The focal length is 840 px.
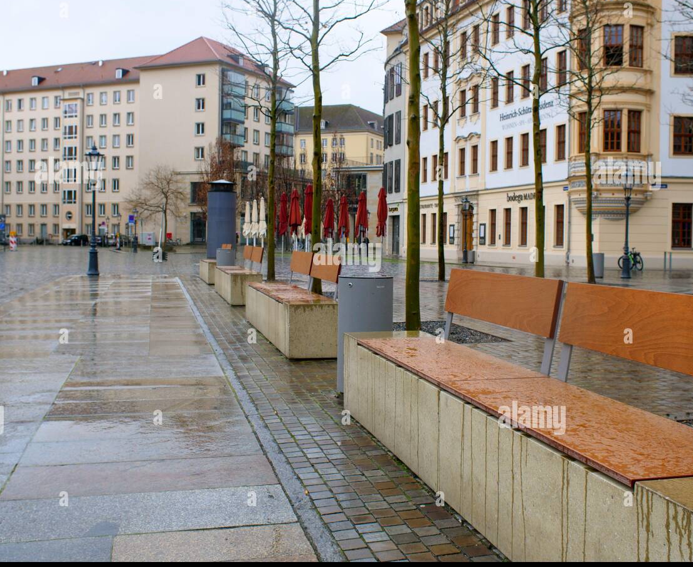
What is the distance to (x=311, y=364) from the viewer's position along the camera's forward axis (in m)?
9.06

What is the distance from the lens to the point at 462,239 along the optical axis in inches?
2026

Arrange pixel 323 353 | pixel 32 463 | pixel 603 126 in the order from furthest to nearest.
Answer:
pixel 603 126 > pixel 323 353 > pixel 32 463

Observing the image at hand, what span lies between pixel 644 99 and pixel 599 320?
37.0 metres

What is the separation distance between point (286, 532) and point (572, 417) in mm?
1415

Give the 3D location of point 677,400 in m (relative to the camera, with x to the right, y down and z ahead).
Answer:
(2.90, 1.03, 7.35)

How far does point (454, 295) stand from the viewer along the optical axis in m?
6.66

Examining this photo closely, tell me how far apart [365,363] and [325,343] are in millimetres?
3537

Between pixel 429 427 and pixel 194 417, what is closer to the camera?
pixel 429 427

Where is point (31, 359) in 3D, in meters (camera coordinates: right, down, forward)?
(-3.45, 0.84, 9.20)

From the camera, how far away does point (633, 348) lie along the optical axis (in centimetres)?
416

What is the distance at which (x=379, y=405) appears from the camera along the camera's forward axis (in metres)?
5.55

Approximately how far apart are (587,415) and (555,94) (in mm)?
39189

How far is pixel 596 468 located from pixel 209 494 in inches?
91.5

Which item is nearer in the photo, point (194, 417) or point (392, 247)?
point (194, 417)

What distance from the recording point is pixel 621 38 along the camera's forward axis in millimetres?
38106

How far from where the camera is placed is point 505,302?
5.72 m

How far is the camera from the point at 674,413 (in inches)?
263

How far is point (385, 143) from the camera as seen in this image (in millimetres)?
63077

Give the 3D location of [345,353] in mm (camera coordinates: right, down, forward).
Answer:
(-5, 537, 6468)

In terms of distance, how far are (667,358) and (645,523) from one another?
1498mm
